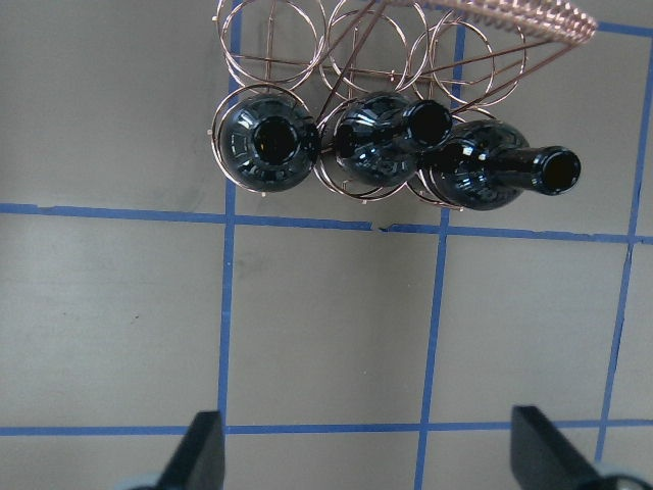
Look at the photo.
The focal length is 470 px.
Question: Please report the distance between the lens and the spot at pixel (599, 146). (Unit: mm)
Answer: Looks like 547 mm.

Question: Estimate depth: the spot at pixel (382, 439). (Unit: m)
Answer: 0.562 m, roughly.

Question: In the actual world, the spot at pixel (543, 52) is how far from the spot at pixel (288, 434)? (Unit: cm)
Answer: That's roughly 51.9 cm.

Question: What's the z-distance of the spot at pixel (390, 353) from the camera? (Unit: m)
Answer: Its depth is about 0.548 m.

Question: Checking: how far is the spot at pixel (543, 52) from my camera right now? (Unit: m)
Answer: The camera is 0.522 m from the spot at pixel (543, 52).

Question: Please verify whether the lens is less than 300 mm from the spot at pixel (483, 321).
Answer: no

